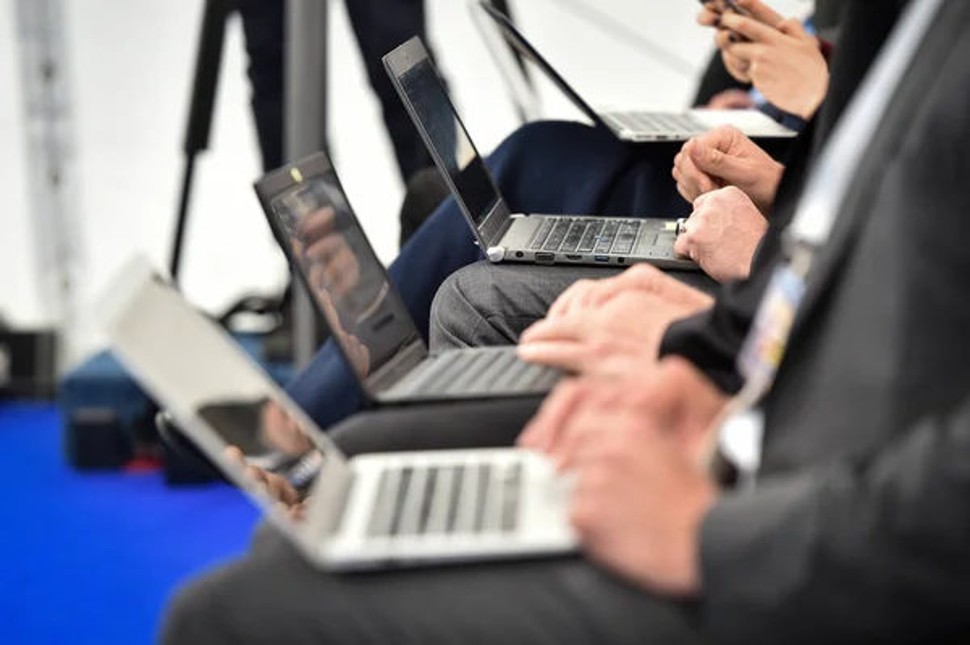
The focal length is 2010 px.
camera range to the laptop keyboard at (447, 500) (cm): 151
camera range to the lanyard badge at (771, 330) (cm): 151
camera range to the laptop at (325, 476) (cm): 159
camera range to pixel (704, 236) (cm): 224
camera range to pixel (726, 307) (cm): 176
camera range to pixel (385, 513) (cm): 151
